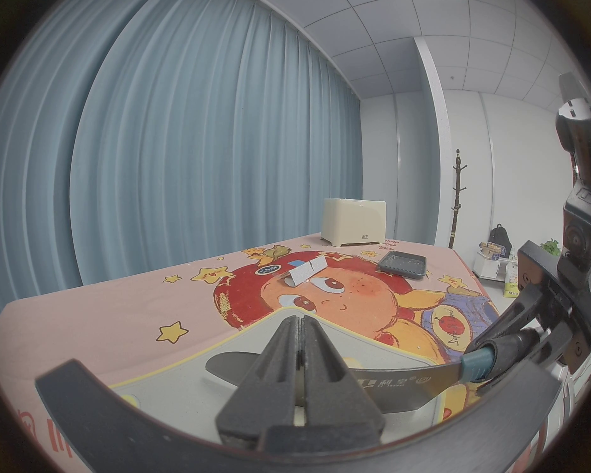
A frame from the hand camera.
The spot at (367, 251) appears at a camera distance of 48.4 cm.
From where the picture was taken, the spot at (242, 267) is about 34.8 cm away.
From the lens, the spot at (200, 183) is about 75.9 cm away.
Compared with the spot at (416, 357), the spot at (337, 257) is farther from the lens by 31.5 cm.
